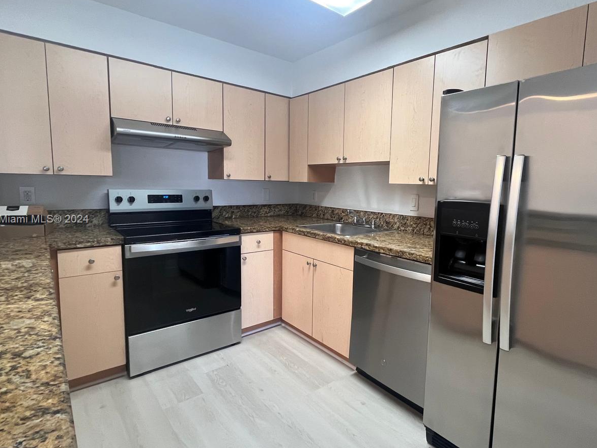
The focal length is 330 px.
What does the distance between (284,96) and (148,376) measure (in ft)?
8.36

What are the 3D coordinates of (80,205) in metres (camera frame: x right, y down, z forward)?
(-1.55, -0.13, 2.56)

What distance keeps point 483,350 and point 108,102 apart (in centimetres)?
264

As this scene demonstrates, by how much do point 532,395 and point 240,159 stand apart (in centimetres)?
249

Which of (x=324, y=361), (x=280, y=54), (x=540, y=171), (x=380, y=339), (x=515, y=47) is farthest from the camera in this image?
(x=280, y=54)

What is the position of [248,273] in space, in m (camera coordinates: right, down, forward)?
(-0.38, 0.39, 2.69)

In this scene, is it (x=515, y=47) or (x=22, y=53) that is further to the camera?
(x=22, y=53)

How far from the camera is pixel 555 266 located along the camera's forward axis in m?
1.07

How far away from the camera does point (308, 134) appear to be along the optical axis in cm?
291

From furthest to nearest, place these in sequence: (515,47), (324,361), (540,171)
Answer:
(324,361), (515,47), (540,171)

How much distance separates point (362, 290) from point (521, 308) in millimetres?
971

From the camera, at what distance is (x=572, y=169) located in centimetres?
102

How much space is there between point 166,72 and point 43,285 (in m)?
1.84

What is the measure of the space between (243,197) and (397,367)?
2.08 meters

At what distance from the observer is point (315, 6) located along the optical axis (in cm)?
218

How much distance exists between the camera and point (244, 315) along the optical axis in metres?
2.71

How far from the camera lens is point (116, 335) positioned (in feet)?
7.24

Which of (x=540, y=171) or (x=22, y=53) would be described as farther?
(x=22, y=53)

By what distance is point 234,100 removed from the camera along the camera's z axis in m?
2.80

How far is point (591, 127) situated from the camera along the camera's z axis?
975 millimetres

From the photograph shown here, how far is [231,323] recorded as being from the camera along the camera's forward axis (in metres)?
2.60

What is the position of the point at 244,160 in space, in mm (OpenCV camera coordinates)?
(-441, -546, 2881)

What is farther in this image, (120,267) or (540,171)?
(120,267)
